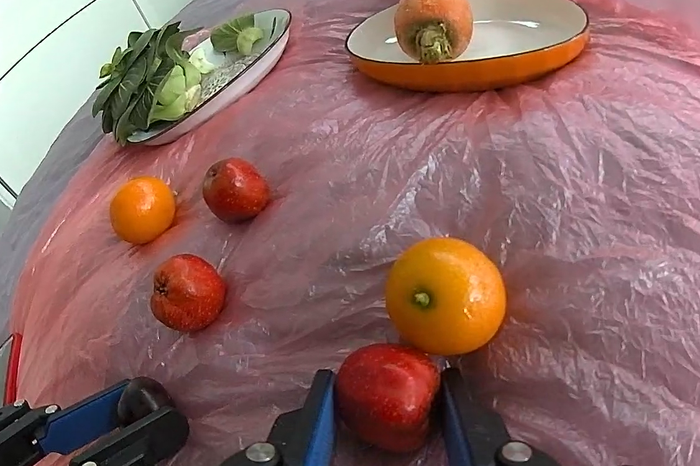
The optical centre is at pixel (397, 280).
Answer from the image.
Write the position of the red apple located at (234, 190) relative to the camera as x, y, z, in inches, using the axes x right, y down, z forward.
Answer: (-2.7, -1.6, 6.4)
